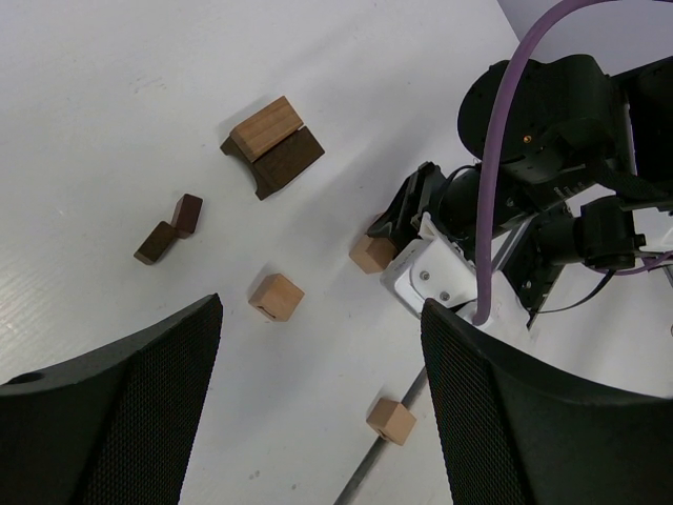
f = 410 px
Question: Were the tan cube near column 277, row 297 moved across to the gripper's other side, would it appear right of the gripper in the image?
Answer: yes

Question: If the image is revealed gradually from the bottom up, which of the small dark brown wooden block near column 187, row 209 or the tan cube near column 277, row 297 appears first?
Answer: the tan cube

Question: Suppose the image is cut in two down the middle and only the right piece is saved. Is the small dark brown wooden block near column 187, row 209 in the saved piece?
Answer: no

